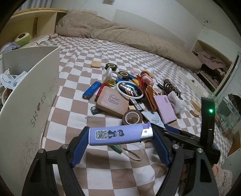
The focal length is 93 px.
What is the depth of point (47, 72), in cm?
12.0
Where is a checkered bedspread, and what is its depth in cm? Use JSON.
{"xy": [96, 168], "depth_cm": 12.1}
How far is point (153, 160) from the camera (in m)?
0.156
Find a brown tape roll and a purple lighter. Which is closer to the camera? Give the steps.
Brown tape roll: at (132, 116), depth ≈ 19.0 cm
Purple lighter: at (118, 133), depth ≈ 10.1 cm
Depths: 10.1 < 19.0
Closer to the camera: purple lighter
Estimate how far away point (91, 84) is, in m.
0.271
